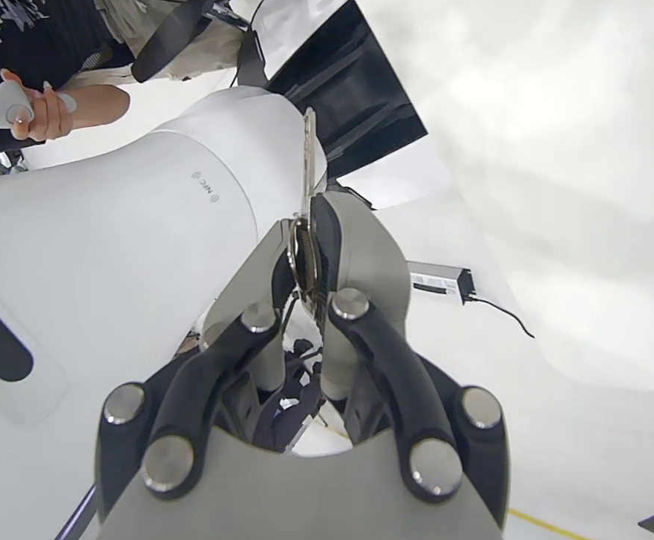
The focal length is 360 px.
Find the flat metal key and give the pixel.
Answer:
(307, 161)

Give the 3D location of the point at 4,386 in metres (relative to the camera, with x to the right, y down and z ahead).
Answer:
(-0.189, 0.069, 0.201)

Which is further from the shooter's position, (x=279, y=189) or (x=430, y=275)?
(x=430, y=275)

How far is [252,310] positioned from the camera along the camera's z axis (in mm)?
87

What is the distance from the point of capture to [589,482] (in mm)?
1860

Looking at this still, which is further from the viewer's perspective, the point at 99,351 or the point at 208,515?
the point at 99,351

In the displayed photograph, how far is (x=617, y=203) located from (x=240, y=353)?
0.404 m

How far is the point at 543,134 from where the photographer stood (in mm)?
333

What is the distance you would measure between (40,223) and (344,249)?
0.280 metres

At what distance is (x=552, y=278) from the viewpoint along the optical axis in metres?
0.437

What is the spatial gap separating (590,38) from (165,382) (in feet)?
1.228

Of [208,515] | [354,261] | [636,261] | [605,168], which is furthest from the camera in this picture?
[636,261]

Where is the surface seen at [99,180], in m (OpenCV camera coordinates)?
(-0.213, -0.081, 0.310)

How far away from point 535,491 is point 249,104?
2743mm

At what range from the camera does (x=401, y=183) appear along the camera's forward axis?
0.841 metres

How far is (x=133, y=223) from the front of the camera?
1.022 ft

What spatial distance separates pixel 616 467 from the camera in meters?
1.662

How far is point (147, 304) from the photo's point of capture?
0.310m
